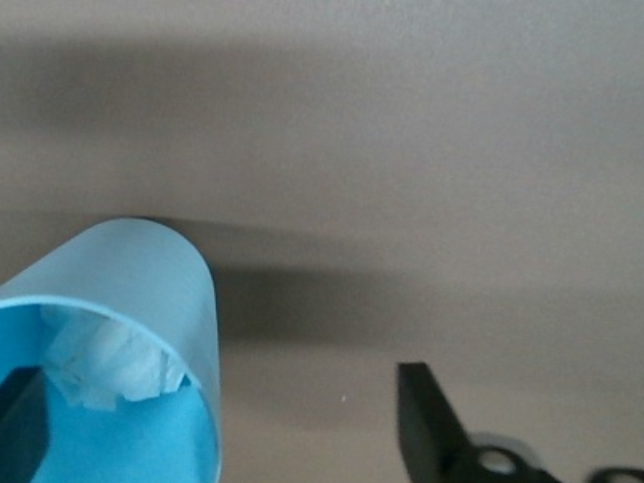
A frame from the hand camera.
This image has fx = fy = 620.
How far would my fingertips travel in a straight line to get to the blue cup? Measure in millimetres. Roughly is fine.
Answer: Around 44 mm, I'd say.
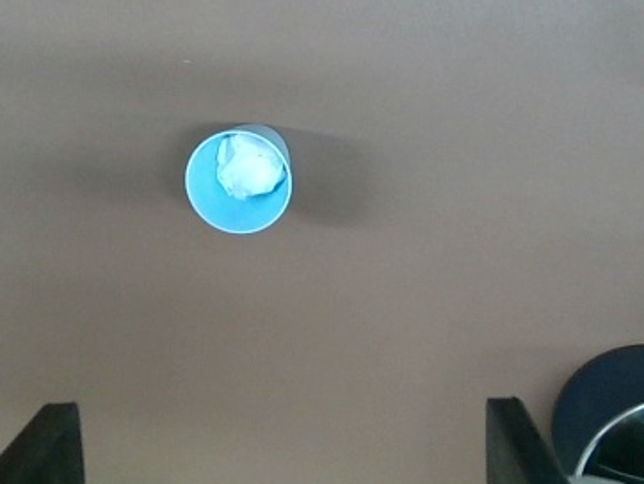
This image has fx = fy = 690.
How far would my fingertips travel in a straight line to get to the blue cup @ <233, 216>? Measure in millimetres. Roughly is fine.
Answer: Around 372 mm, I'd say.
